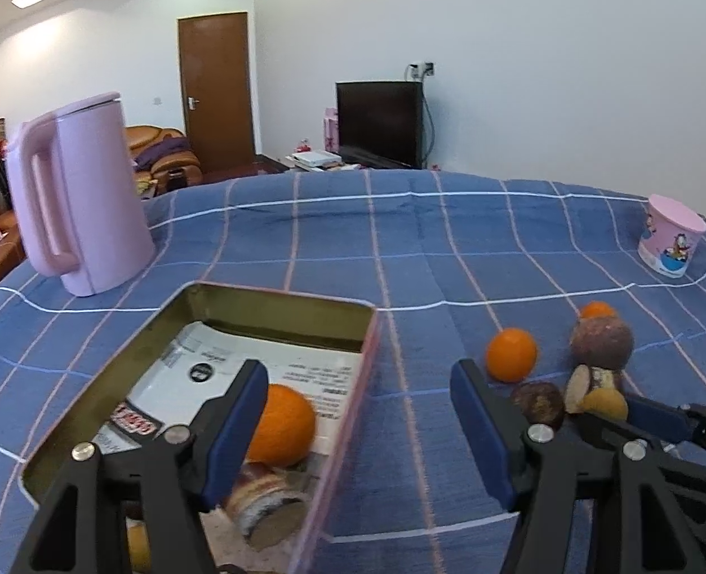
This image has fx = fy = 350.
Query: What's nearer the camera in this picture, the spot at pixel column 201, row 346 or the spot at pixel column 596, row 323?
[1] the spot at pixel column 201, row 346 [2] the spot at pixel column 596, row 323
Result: [2] the spot at pixel column 596, row 323
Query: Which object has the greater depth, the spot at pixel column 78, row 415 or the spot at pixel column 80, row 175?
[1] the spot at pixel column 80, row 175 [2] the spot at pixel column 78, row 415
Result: [1] the spot at pixel column 80, row 175
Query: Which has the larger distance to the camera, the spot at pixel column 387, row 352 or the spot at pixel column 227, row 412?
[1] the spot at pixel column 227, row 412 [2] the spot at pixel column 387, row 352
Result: [2] the spot at pixel column 387, row 352
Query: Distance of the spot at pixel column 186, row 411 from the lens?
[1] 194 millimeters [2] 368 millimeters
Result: [1] 194 millimeters
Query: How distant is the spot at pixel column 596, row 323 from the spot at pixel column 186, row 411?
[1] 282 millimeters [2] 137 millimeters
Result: [1] 282 millimeters
